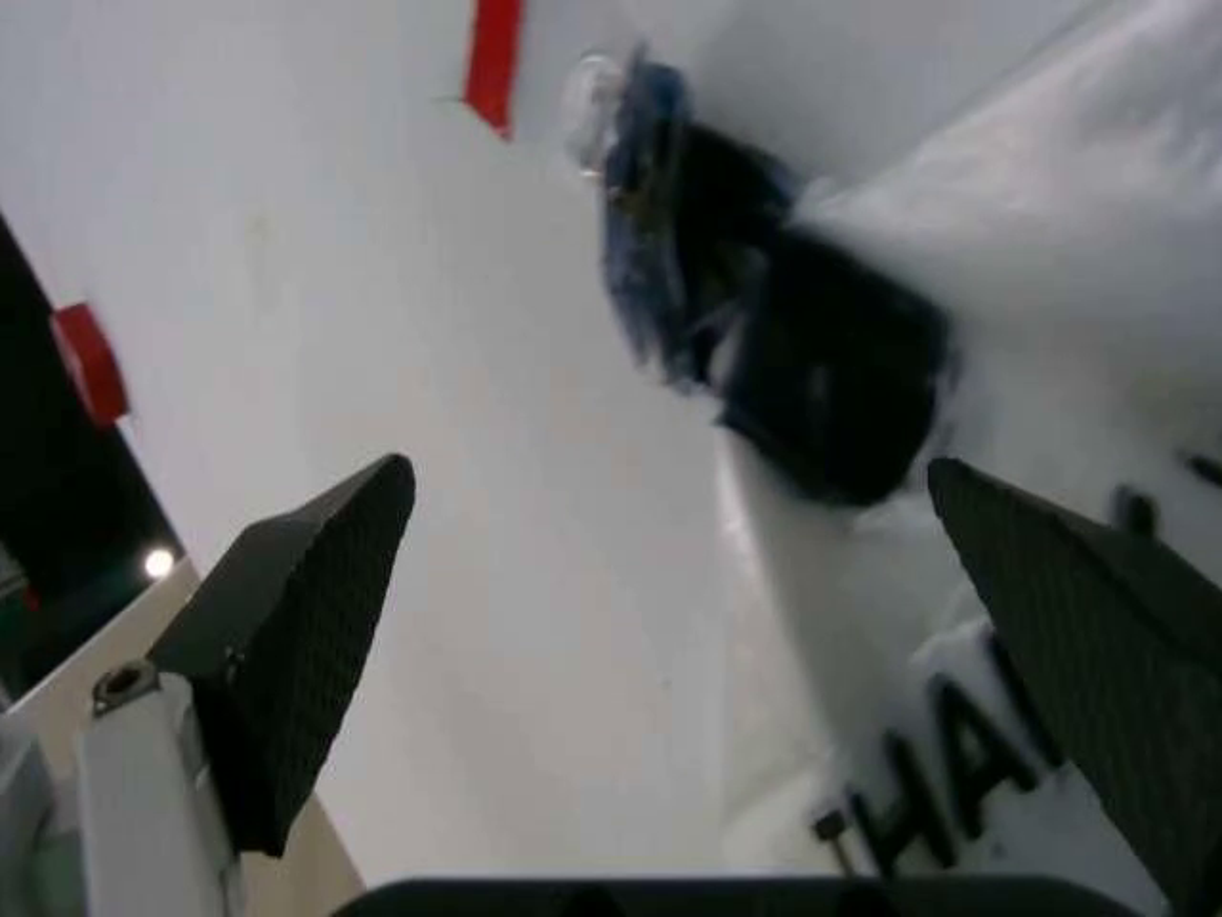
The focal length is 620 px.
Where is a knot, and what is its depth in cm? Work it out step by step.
Pixel: (821, 365)
Edge pixels: (575, 142), (921, 451)
Size in the image = sqrt((921 - 575)^2 + (451 - 142)^2) = 464 px
True size: about 11.7 cm
Depth = focal length * true size / size in the image = 620 * 11.7 / 464 = 15.6 cm
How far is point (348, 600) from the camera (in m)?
0.099
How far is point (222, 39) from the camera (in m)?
0.329
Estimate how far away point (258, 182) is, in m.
0.353
